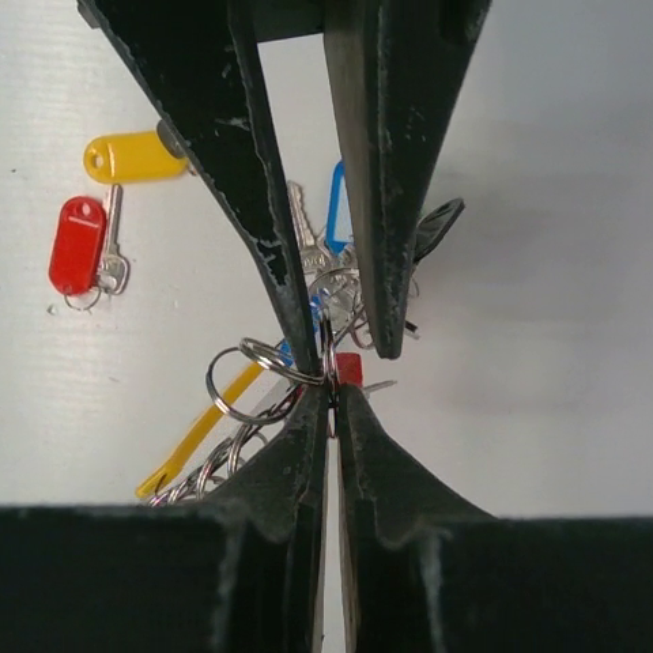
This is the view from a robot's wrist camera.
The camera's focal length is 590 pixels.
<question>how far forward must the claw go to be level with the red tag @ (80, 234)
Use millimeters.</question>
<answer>130</answer>
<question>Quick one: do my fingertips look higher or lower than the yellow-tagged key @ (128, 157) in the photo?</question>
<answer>lower</answer>
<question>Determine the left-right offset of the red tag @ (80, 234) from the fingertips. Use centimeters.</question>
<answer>left: 12.2</answer>
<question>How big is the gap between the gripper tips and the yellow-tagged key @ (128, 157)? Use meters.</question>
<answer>0.184</answer>
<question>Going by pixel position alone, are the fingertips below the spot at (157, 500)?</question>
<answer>no</answer>
